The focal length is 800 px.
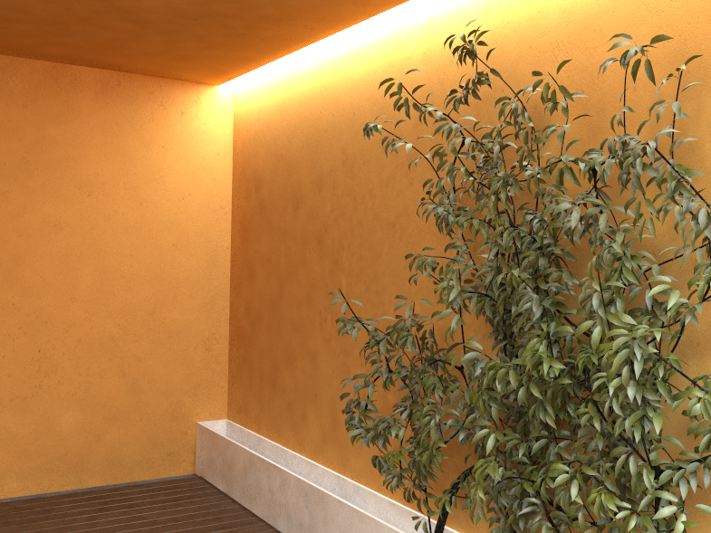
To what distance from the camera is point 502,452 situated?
11.0 feet

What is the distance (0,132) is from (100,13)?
1522 mm

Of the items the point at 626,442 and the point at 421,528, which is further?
the point at 421,528

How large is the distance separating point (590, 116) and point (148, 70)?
3652 millimetres

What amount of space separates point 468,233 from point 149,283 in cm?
304

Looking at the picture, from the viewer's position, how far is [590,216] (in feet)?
9.14

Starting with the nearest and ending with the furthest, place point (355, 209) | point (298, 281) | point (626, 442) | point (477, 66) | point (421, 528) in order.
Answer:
point (626, 442) → point (477, 66) → point (421, 528) → point (355, 209) → point (298, 281)

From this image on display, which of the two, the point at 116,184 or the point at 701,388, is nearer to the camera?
the point at 701,388

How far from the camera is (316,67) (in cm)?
514

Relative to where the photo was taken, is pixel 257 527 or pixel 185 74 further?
pixel 185 74

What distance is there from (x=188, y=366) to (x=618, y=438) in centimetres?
413

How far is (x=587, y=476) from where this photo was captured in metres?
2.70

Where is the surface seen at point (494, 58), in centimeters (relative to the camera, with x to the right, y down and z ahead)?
(63, -95, 366)

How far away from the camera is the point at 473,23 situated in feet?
12.4

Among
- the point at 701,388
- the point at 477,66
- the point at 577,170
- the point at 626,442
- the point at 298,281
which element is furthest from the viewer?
the point at 298,281

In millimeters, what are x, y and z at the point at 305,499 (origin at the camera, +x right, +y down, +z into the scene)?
(-287, 1352, 4651)

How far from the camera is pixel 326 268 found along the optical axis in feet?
16.4

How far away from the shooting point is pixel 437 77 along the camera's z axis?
4029 millimetres

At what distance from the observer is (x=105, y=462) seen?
588cm

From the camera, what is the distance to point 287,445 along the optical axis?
5.43 meters

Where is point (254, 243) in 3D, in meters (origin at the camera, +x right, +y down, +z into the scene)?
(-0.74, -0.17, 5.93)

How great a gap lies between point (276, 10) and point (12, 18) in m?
1.55

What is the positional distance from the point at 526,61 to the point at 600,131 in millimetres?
558
